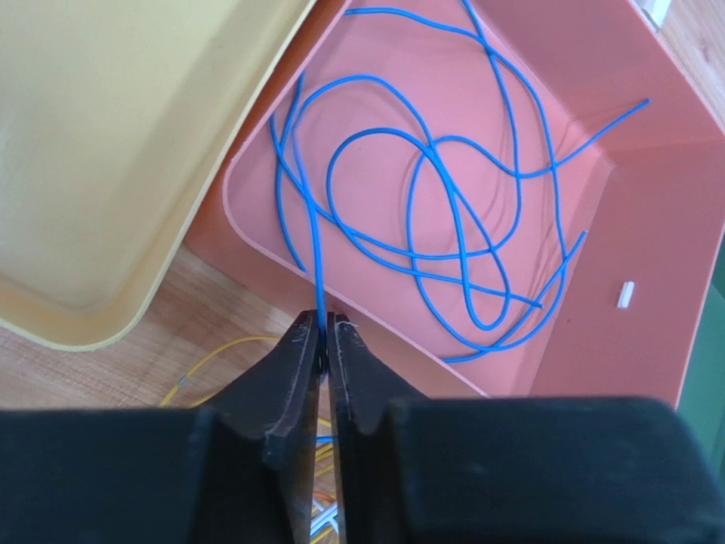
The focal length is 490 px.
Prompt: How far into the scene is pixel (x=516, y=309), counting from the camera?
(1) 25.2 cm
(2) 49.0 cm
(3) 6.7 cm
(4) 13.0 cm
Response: 1

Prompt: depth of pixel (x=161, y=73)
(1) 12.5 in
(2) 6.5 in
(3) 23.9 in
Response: 2

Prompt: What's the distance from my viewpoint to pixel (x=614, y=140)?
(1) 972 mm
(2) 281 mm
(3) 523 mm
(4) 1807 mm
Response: 2

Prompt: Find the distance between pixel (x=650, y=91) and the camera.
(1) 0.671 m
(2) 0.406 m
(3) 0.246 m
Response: 3

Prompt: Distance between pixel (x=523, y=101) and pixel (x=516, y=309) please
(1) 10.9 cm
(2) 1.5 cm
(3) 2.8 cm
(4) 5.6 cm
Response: 1

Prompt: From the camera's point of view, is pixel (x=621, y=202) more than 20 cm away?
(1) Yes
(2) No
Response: 1

